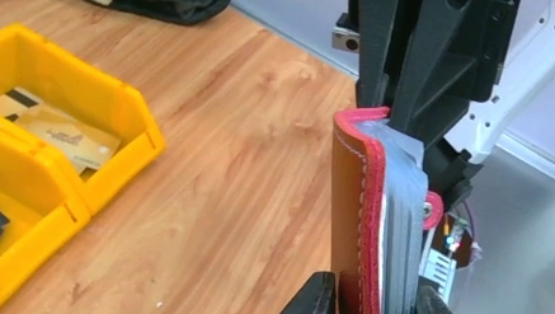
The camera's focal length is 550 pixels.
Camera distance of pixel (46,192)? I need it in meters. 0.535 meters
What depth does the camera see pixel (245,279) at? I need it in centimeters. 57.6 centimeters
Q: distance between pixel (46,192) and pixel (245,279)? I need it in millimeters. 199 millimeters
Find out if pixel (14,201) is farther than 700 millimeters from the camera nope
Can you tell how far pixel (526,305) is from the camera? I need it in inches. 25.7 inches
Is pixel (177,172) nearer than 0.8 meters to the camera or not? yep
